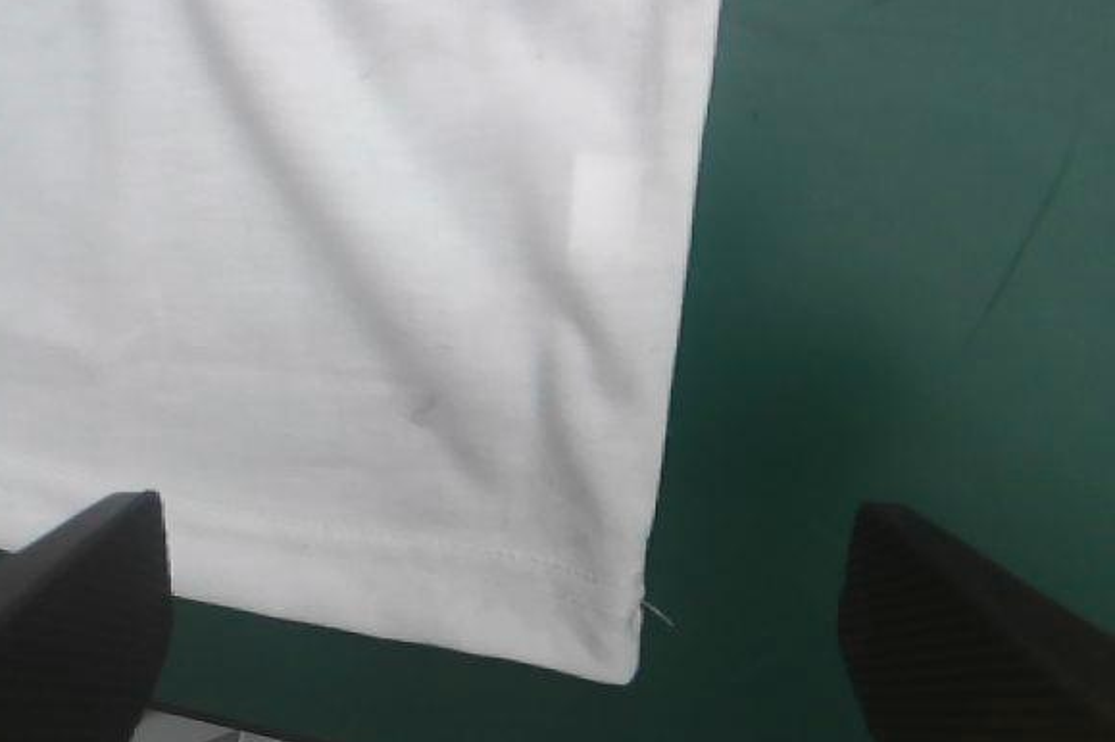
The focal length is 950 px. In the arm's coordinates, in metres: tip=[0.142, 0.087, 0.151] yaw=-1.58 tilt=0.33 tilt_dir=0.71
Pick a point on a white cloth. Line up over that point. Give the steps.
White cloth: pixel (289, 204)
Going straight down, the gripper lands at: (582, 433)
Offset right in the picture ≈ -0.062 m
Offset up in the picture ≈ 0.044 m
Picture right, in the arm's axes = (cos(yaw), sin(yaw)) = (cos(-1.58), sin(-1.58)) = (-0.009, -1.000)
Picture up, in the arm's axes = (-sin(yaw), cos(yaw)) = (1.000, -0.009)
Move = offset right × picture right + offset up × picture up = -0.062 × (-0.009, -1.000) + 0.044 × (1.000, -0.009) = (0.045, 0.062) m
New position = tip + move = (0.142, 0.087) + (0.045, 0.062) = (0.187, 0.149) m
Length of the move = √(0.045² + 0.062²) = 0.077 m
Lined up before the move (within 0.02 m)? 0.077 ≥ 0.02, so no
